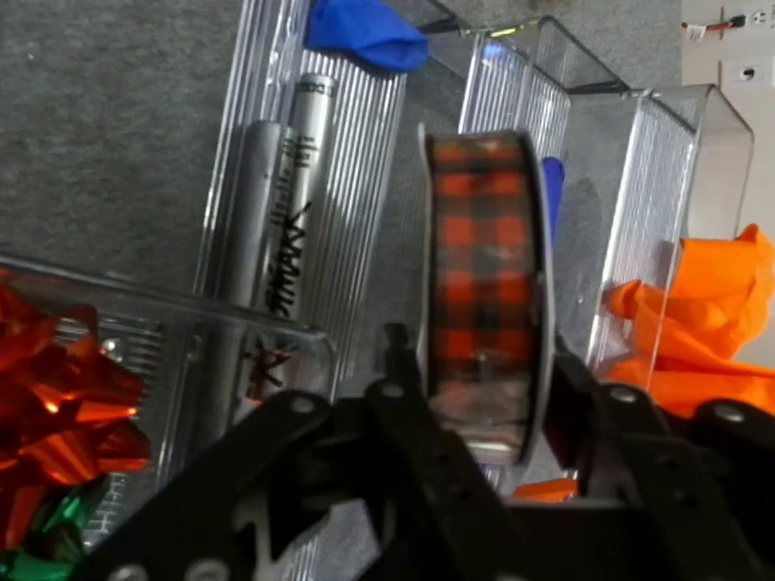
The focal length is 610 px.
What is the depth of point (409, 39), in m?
0.255
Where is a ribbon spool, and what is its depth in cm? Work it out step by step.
Pixel: (488, 353)
Opposite edges: (426, 299), (550, 298)
Apparent size = √((550 - 426)² + (299 - 298)²) = 124 px
True size ≈ 2.9 cm
Depth = focal length × true size / apparent size = 610 × 2.9 / 124 = 14.3 cm
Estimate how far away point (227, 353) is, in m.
0.220
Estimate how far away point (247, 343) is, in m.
0.225
